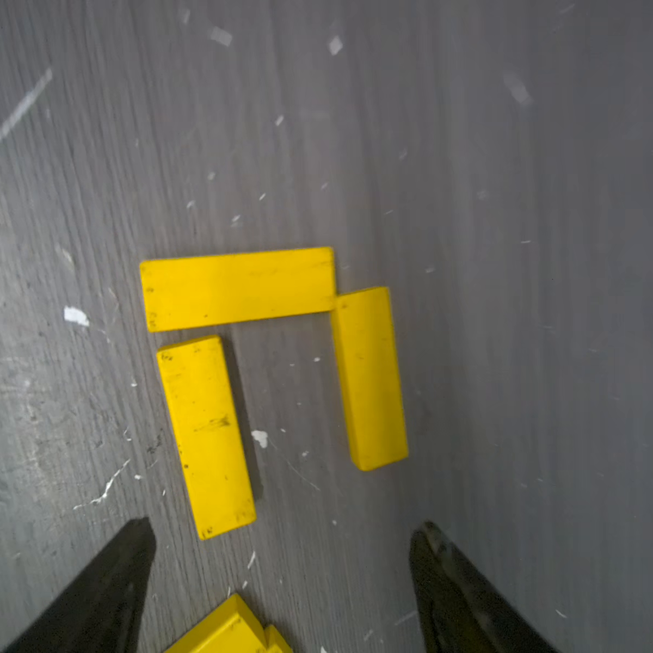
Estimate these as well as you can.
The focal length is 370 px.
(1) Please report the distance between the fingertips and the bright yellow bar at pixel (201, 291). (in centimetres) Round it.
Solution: About 10 centimetres from the bright yellow bar at pixel (201, 291).
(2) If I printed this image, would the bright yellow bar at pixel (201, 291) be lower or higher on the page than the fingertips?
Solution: The bright yellow bar at pixel (201, 291) is higher in the image.
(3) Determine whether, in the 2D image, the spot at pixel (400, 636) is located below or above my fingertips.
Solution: In the 2D image, the spot at pixel (400, 636) is below the fingertips.
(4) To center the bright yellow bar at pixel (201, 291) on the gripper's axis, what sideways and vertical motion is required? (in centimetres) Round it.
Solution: To line the gripper up with the bright yellow bar at pixel (201, 291) in its own frame, it should move 4 centimetres to the left and 3 centimetres up.
